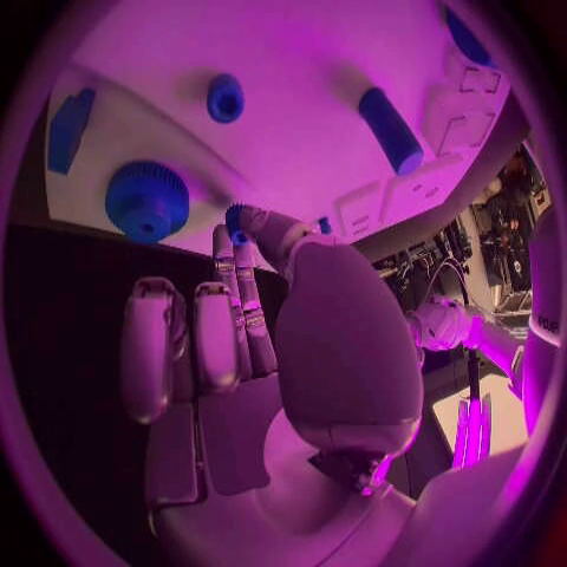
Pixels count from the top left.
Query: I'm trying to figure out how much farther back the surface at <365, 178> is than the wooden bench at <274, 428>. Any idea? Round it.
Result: Can't see any wooden bench.
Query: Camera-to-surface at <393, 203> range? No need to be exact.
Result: 171 mm.
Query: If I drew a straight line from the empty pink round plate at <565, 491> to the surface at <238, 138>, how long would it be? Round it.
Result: Empty pink round plate not found.
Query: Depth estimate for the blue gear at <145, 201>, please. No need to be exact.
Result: 69 mm.
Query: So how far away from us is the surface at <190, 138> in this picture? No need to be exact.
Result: 64 mm.
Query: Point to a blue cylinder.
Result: <390, 129>
